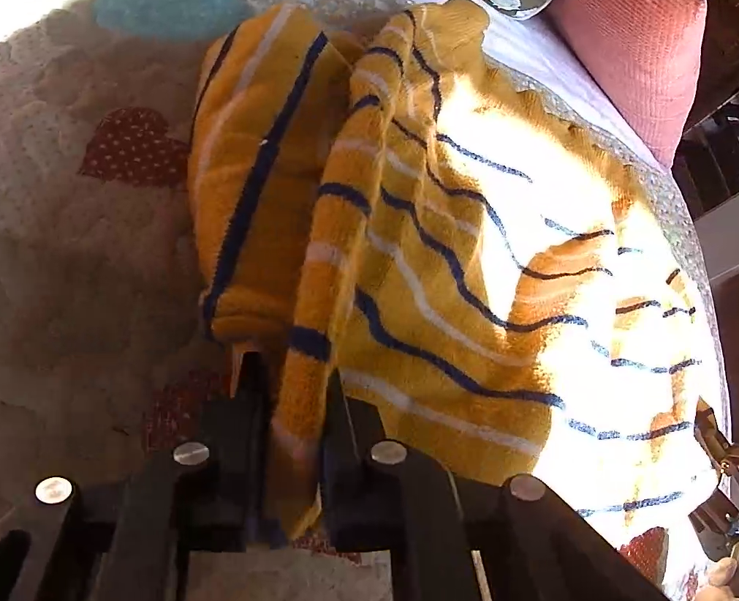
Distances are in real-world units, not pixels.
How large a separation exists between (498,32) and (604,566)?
468 millimetres

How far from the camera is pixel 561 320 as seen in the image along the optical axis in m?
0.195

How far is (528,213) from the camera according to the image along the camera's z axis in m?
0.236

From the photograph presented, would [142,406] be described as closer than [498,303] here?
Yes

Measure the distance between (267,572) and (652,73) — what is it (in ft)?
1.752

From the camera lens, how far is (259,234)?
0.124 meters

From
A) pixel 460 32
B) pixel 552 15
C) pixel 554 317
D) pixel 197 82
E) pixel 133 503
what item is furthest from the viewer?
pixel 552 15

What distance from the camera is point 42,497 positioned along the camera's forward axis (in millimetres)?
57

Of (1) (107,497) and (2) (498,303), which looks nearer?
(1) (107,497)

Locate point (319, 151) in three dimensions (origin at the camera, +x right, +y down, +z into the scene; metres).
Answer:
(-0.015, -0.048, 0.139)

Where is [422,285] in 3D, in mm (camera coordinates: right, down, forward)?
(21, -6, 176)

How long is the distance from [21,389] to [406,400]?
131mm

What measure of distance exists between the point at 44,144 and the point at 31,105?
22mm

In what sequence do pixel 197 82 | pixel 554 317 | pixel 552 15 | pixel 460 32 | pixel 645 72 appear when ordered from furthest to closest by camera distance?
pixel 552 15
pixel 645 72
pixel 460 32
pixel 554 317
pixel 197 82

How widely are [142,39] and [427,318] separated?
180 mm

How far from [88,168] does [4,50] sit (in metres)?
0.079

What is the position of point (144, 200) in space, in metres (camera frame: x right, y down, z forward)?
(-0.082, -0.036, 0.147)

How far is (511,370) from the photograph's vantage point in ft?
0.613

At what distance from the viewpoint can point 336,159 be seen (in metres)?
0.123

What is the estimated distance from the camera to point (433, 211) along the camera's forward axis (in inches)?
7.58

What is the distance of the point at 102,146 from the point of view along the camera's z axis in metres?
0.142

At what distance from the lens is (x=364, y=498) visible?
0.075 meters
